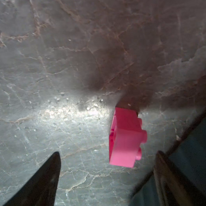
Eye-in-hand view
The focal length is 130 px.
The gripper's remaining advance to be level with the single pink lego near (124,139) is 0.8 cm.
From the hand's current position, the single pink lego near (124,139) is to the right.
